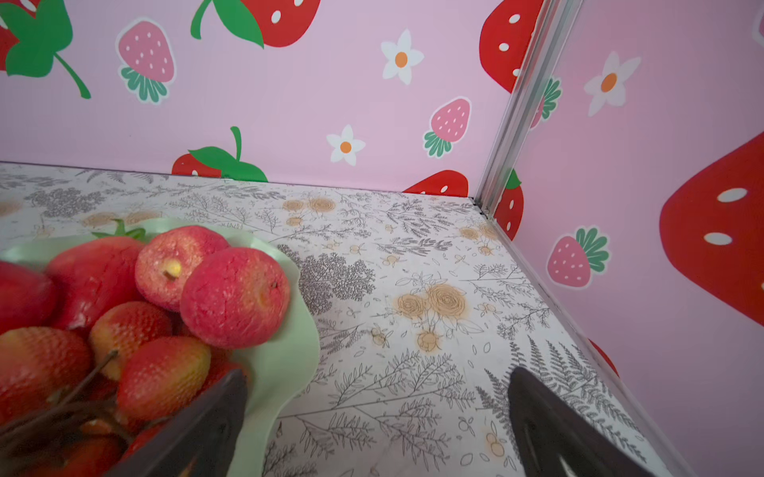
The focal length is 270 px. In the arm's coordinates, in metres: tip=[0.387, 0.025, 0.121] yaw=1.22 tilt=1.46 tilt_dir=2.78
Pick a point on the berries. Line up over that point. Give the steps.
Berries: at (162, 376)
Spot straight below the gripper: below the picture
Error right in the picture ~ -0.095 m
Error up in the picture ~ 0.019 m
Picture right, in the arm's axes = (cos(yaw), sin(yaw)) = (cos(1.22), sin(1.22)) = (0.344, 0.939)
Picture up, in the arm's axes = (-sin(yaw), cos(yaw)) = (-0.939, 0.344)
Move = error right * picture right + error up * picture up = -0.095 * (0.344, 0.939) + 0.019 * (-0.939, 0.344) = (-0.051, -0.083) m
Goal = tip + move = (0.387, 0.025) + (-0.051, -0.083) = (0.336, -0.058) m
Length of the move = sqrt((-0.051)**2 + (-0.083)**2) = 0.097 m
Lined up already (within 0.02 m)? 0.097 >= 0.02, so no
